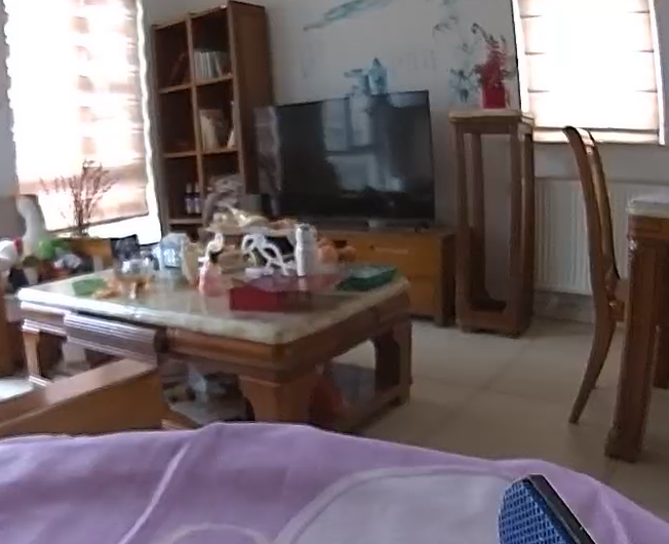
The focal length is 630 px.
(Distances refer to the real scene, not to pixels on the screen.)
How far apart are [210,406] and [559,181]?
2192 mm

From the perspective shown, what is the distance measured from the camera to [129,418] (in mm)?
1000

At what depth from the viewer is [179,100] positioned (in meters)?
4.24

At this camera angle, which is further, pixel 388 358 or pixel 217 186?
pixel 217 186

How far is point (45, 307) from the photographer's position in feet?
7.29

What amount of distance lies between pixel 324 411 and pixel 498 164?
183.7 cm

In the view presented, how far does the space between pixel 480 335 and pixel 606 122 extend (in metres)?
1.34

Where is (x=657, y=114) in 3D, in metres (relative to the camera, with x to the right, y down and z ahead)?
(1.712, -0.834, 2.975)

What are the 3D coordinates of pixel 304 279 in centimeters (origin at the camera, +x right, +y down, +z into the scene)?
(-9.5, 2.4, 201.5)

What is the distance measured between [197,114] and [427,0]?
5.567 ft

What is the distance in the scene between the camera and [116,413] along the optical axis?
3.218ft

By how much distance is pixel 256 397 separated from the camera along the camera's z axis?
1708mm

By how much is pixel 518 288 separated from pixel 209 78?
7.822 feet

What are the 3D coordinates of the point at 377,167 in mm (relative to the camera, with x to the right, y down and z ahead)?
(245, -582, 3549)

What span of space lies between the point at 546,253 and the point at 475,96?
946 mm

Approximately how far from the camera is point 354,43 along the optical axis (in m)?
3.81

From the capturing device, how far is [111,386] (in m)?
0.98

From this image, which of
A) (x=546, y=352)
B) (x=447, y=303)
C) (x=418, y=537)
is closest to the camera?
(x=418, y=537)

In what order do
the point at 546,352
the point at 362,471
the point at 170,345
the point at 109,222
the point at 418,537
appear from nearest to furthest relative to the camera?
the point at 418,537, the point at 362,471, the point at 170,345, the point at 546,352, the point at 109,222

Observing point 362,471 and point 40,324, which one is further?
point 40,324

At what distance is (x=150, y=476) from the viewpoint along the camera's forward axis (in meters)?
0.34

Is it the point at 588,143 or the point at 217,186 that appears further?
the point at 217,186

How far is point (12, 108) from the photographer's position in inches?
133.04
